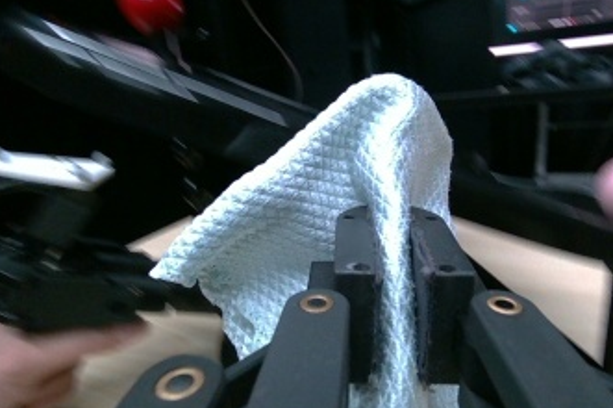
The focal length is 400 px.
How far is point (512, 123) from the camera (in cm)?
156.5
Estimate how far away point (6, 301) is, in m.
0.207
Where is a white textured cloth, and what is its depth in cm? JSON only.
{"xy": [367, 158], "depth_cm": 8.4}
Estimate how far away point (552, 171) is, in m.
1.631
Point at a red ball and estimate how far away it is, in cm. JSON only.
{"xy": [156, 15], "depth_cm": 22.8}
